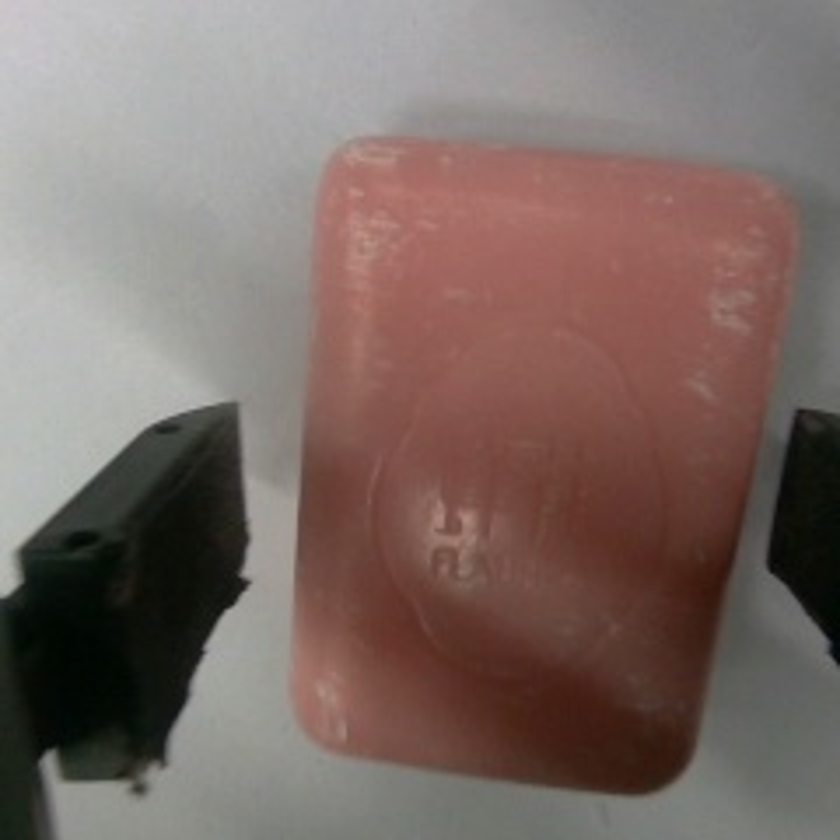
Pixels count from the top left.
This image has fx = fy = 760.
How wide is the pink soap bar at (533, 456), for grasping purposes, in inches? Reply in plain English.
Measured across, the pink soap bar at (533, 456) comes to 2.0 inches.
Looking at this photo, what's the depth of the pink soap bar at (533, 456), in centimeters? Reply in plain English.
The pink soap bar at (533, 456) is at a depth of 8.5 centimeters.
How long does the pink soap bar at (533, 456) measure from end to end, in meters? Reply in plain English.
The length of the pink soap bar at (533, 456) is about 0.075 meters.
